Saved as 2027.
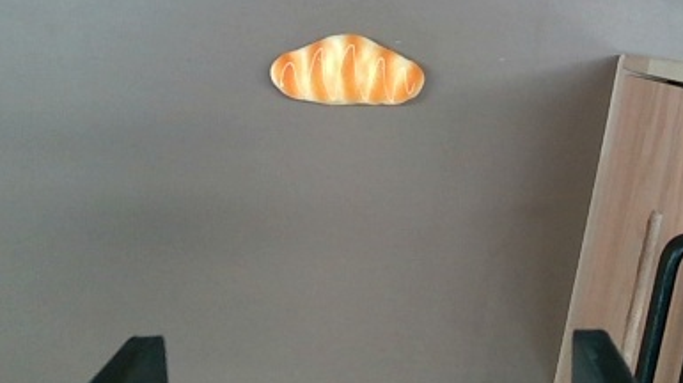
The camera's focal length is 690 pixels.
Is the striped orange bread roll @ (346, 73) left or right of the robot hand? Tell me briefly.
Left!
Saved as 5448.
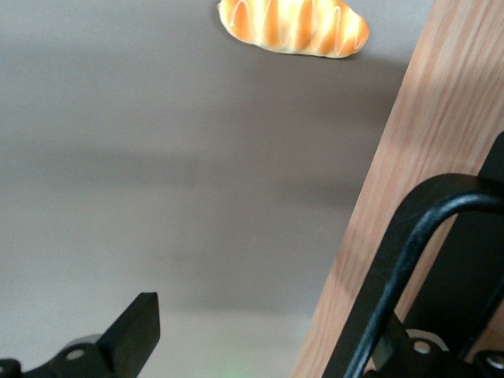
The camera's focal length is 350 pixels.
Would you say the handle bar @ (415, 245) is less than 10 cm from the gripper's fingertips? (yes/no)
yes
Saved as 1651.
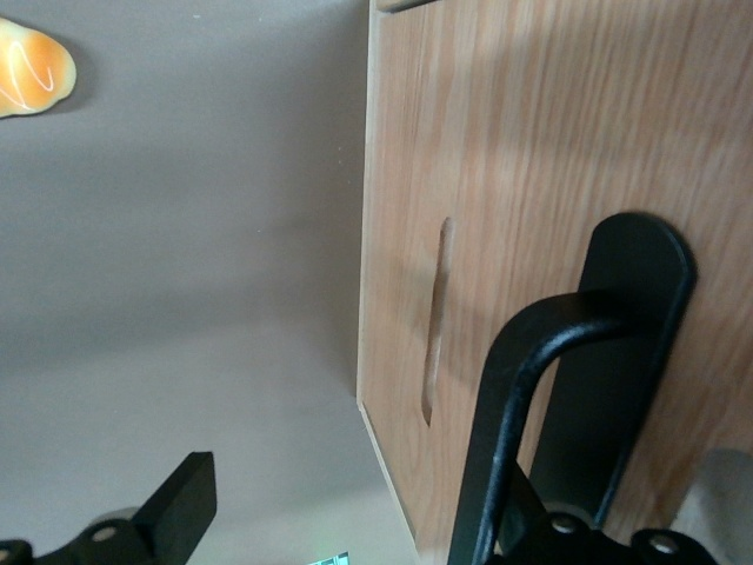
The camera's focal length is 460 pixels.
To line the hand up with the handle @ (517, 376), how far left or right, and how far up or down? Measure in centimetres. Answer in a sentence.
Slide 4.5 cm right and 4.0 cm up.
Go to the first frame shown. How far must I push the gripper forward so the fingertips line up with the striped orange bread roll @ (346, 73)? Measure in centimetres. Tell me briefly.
The striped orange bread roll @ (346, 73): 44.3 cm.
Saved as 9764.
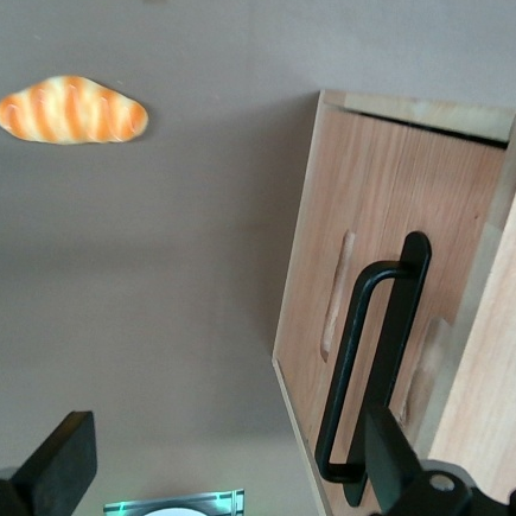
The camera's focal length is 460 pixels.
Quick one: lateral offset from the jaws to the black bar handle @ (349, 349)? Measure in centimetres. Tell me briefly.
Just about 6.8 cm right.
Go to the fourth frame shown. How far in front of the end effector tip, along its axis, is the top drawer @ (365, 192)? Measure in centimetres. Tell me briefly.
Around 20.9 cm to go.
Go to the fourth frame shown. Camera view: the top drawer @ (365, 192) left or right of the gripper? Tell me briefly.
Right, that's it.
